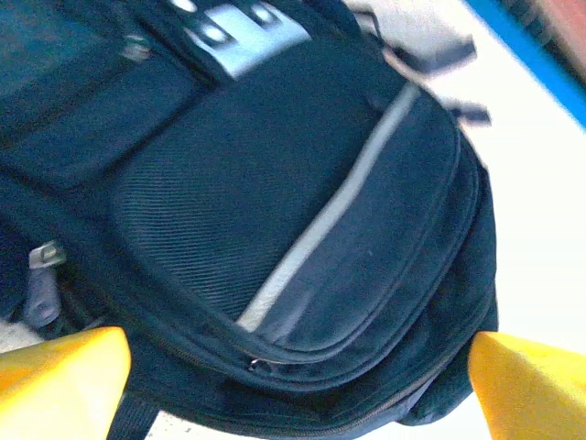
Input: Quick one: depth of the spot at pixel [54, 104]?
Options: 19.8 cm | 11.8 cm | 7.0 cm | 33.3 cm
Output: 19.8 cm
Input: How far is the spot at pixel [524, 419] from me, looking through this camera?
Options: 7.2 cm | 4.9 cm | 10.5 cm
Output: 7.2 cm
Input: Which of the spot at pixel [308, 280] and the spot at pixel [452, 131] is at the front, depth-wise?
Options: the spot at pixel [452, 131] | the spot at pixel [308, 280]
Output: the spot at pixel [308, 280]
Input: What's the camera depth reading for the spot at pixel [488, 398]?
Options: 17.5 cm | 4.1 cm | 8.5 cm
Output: 8.5 cm
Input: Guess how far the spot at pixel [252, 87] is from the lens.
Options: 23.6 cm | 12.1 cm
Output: 23.6 cm
